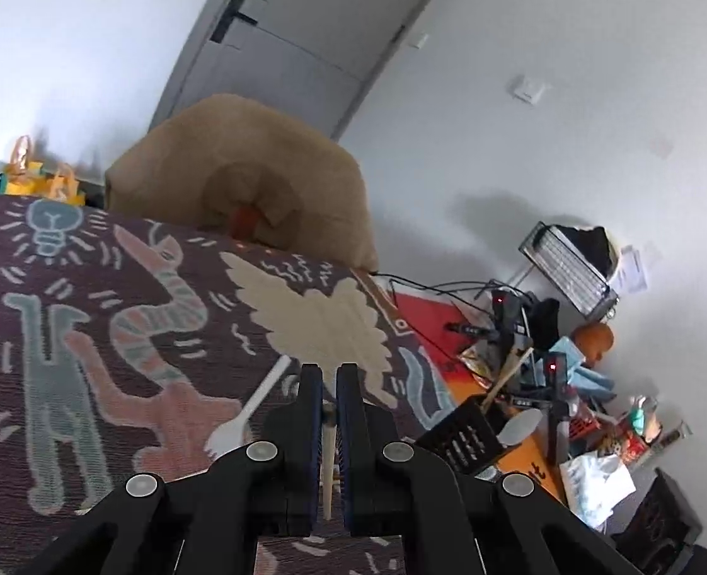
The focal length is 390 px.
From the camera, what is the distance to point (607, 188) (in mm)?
851

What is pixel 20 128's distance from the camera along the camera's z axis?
109.4 centimetres

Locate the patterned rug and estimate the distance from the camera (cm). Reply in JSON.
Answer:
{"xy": [72, 354], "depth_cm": 28.3}

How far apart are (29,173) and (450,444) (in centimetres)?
152.0

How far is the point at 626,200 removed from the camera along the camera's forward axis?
2.650 feet

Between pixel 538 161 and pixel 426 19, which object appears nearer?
pixel 538 161

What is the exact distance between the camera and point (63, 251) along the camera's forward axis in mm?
353

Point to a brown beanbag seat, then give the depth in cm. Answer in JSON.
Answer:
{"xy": [248, 177], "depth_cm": 72.9}

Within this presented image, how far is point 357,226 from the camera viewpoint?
0.790 m

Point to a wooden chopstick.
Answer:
(327, 467)

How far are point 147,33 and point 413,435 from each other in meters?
1.610

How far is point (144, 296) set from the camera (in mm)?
390

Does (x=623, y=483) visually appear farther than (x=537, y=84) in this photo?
No

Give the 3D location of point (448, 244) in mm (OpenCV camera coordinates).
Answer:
(313, -140, 1247)

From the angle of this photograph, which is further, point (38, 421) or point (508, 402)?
point (508, 402)

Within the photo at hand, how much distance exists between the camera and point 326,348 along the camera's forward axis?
0.512 m

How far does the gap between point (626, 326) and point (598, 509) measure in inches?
18.58

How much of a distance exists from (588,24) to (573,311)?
3.059ft

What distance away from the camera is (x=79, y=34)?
0.980 metres

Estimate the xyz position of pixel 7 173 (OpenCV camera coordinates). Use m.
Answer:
(-1.221, -0.397, 0.920)
